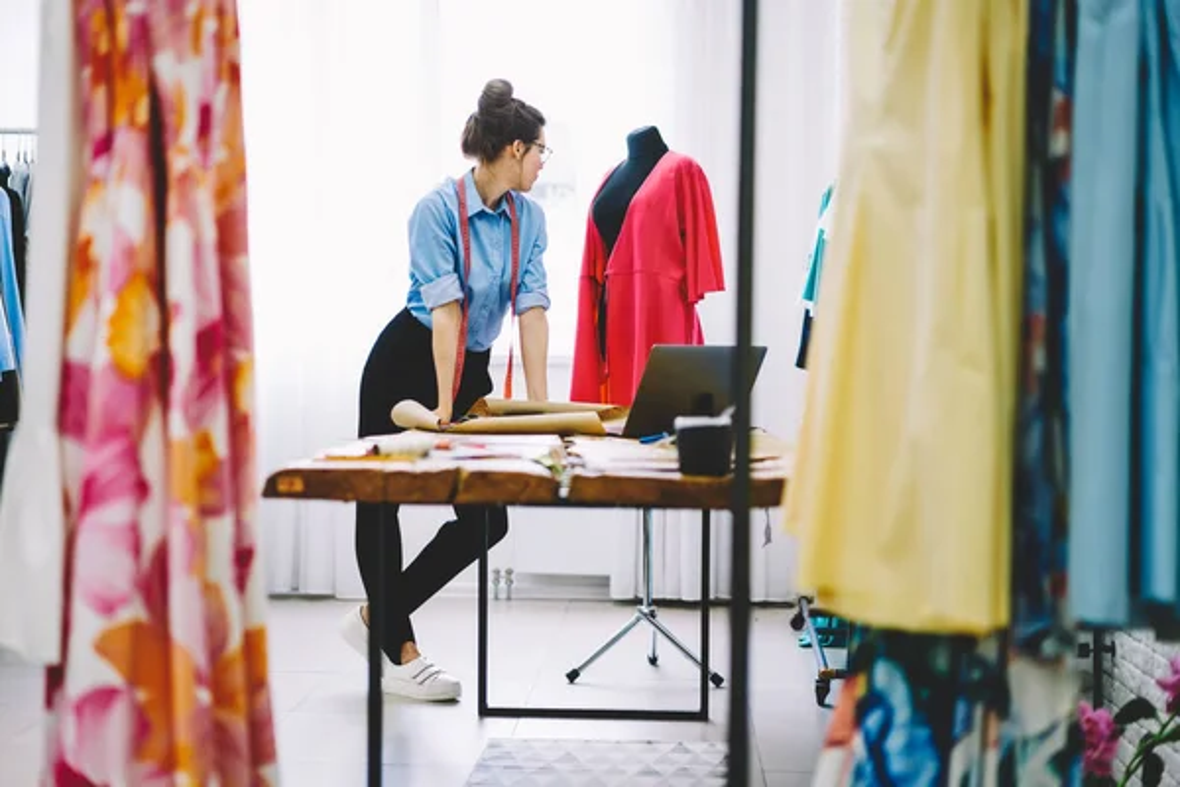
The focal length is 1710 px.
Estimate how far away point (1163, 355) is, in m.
2.79
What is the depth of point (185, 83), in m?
3.00
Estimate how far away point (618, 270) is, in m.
5.00
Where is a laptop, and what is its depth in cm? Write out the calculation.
Position in the image: (685, 384)
Edges: (624, 425), (764, 347)
Apparent size = √((764 − 624)² + (425 − 347)²) = 160 px
Real size ≈ 35.0 cm
Distance = focal length × real size / apparent size = 1710 × 35.0 / 160 = 374.1 cm
